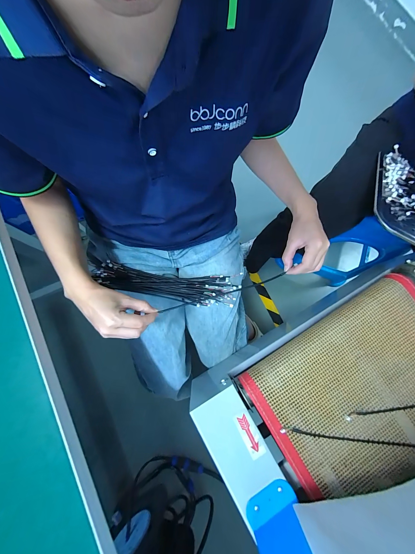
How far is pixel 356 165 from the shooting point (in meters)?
0.534

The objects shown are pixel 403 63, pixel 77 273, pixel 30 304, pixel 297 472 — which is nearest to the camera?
pixel 30 304

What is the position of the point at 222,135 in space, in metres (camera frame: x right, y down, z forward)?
(0.019, -0.188, 0.277)

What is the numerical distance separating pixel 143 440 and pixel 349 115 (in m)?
2.472

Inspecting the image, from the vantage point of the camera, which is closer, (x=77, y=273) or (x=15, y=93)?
(x=15, y=93)

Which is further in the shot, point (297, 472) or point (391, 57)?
point (391, 57)

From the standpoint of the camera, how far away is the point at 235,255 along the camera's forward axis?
1.665 ft

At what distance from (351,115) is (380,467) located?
2161 millimetres

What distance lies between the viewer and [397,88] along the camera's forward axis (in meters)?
1.392

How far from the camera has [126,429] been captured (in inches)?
34.07

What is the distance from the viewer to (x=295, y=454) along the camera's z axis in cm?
34.9

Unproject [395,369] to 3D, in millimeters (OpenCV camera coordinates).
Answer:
(346, 170, 387)

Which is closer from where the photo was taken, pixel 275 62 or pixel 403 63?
pixel 275 62

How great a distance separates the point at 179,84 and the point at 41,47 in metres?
0.099

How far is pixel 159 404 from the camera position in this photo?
38.23 inches

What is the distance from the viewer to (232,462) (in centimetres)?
33.2

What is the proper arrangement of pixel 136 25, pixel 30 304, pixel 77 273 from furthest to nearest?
pixel 77 273, pixel 30 304, pixel 136 25

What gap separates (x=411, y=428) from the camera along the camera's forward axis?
0.366m

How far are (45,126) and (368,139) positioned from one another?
684 millimetres

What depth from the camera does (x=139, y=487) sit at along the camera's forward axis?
2.533 feet

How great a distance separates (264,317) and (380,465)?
64.4 centimetres

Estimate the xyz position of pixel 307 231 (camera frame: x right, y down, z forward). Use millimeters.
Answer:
(166, -76, 348)

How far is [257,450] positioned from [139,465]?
740mm
